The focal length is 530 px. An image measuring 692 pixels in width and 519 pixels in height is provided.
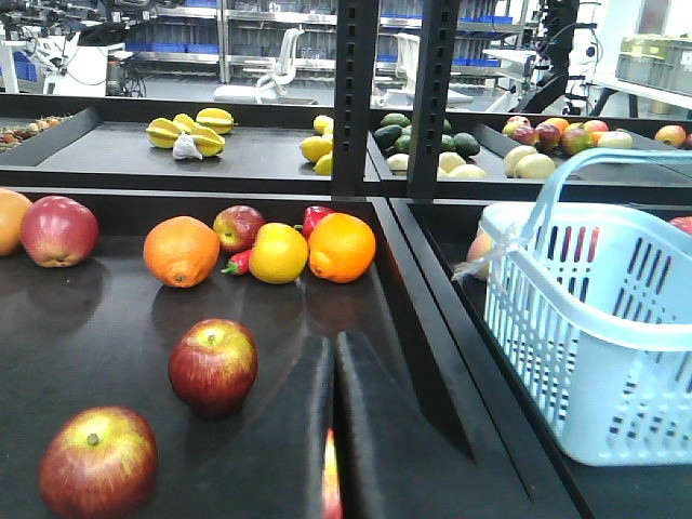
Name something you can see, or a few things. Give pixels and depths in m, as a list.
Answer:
- pale blue basket (584, 369): 0.424 m

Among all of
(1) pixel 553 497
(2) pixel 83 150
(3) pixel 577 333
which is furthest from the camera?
(2) pixel 83 150

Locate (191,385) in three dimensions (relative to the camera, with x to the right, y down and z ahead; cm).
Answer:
(-11.8, 12.4, 45.1)

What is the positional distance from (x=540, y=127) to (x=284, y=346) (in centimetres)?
117.1

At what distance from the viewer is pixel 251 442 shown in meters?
0.075

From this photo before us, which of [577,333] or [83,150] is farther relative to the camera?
[83,150]

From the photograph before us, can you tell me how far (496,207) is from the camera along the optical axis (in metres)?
0.605

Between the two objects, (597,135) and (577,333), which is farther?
(597,135)

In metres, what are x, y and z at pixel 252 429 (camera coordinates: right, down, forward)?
(-0.012, 0.028, 0.080)

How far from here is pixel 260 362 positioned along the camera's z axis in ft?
1.871

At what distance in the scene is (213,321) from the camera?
19.31 inches

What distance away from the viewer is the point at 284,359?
22.65 inches

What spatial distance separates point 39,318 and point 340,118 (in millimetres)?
495

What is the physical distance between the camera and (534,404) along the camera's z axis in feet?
1.639

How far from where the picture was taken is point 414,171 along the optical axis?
2.875ft

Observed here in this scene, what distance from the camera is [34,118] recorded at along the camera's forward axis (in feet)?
5.137

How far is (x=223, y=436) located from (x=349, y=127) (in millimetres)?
524

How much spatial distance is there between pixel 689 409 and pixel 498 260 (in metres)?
0.215
